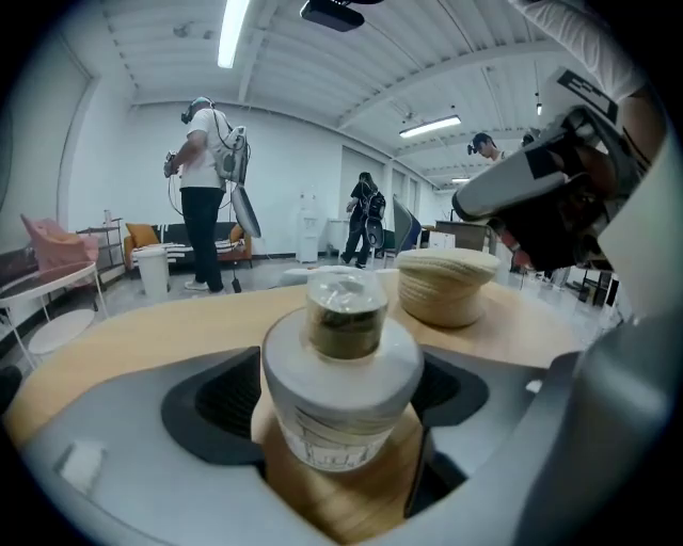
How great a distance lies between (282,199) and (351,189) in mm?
1766

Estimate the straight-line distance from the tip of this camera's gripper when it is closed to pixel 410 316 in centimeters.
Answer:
16.4

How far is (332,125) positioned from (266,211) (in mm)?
2253

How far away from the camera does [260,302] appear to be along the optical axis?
248 millimetres

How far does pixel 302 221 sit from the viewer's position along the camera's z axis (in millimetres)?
2520

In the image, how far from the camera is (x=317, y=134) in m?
2.686

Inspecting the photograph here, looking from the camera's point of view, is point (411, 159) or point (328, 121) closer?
point (328, 121)

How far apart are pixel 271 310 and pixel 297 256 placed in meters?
2.683

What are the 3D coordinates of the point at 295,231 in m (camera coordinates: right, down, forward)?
(-0.822, -0.724, 2.978)

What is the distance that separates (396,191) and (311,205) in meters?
3.464

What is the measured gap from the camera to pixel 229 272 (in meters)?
1.827

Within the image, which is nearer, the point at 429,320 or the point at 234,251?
the point at 429,320

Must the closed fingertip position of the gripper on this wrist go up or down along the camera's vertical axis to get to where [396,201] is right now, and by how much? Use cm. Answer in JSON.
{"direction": "up", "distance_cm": 44.6}

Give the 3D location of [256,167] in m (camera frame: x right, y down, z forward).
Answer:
(-1.382, -1.735, 2.294)

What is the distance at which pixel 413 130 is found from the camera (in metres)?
2.247

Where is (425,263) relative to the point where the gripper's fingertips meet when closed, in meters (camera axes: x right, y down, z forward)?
(0.103, -0.061, 0.080)

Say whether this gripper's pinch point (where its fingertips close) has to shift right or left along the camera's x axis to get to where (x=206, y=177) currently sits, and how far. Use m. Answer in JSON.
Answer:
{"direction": "left", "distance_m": 0.919}

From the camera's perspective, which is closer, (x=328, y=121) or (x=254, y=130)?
(x=254, y=130)

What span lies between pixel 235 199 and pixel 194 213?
31.9 cm

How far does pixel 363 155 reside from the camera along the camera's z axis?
3.550 meters

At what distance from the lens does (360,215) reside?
246.9cm

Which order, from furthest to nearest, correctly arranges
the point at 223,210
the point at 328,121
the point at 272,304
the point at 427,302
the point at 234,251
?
the point at 328,121 > the point at 223,210 > the point at 234,251 > the point at 272,304 > the point at 427,302

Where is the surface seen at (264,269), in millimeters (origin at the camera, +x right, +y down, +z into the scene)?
(-1028, -4, 2119)

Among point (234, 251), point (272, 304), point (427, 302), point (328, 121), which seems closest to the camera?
point (427, 302)

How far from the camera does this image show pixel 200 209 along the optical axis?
898mm

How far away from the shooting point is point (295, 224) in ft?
9.643

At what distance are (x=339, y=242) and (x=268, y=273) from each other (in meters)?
1.659
